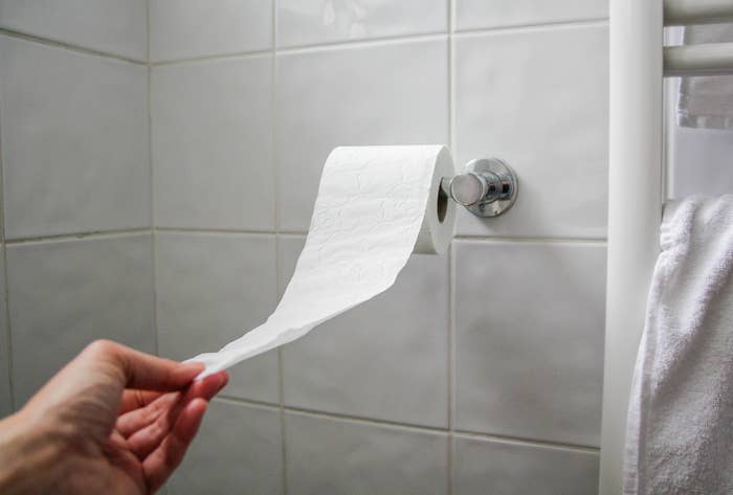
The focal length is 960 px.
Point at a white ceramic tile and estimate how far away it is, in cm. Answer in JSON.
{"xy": [538, 126], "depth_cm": 90.0}
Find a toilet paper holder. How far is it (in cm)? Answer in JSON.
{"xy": [483, 187], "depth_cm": 85.1}
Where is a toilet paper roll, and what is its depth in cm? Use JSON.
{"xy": [355, 240], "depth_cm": 83.3}
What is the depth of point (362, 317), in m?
0.986
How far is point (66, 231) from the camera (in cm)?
97.8
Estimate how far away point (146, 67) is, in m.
1.071
